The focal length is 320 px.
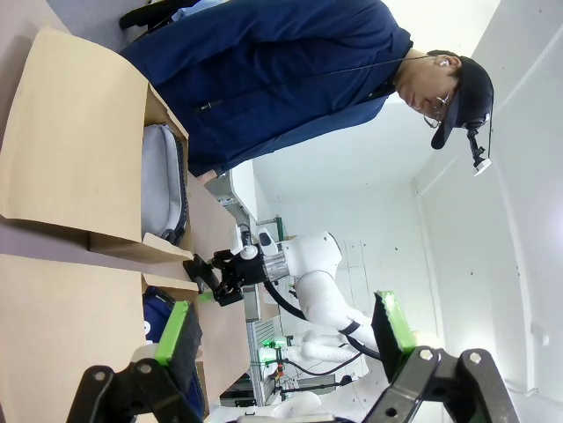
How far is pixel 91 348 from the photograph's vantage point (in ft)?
0.818

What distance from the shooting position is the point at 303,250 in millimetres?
726

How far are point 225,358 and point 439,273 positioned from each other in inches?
125.01

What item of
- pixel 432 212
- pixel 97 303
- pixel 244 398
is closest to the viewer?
pixel 97 303

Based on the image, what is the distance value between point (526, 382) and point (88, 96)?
296.2 cm

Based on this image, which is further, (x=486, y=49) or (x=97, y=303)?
(x=486, y=49)

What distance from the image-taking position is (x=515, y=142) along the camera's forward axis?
6.288 ft

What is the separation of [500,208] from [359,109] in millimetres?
2192

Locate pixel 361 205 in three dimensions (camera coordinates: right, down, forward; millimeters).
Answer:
(982, -130, 3861)

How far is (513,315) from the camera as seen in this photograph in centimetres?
201.9

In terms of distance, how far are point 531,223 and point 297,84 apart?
2.154 m

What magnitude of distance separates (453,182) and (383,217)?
1.076 m

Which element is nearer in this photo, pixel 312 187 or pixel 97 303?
pixel 97 303

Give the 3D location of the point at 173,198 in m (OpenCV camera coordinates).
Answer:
(-0.172, -0.028, 0.490)

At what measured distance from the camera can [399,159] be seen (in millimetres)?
3367

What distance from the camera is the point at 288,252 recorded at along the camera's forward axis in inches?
28.44

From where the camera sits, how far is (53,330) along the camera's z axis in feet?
0.700

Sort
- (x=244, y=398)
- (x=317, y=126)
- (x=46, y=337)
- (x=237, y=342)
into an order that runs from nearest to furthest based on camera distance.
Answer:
1. (x=46, y=337)
2. (x=317, y=126)
3. (x=237, y=342)
4. (x=244, y=398)

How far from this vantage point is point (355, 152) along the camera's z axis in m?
3.164

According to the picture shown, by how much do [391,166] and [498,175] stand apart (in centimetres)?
143.4

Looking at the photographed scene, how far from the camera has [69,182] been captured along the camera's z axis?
0.883ft

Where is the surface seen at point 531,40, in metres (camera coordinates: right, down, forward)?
(1.709, -1.201, 1.439)
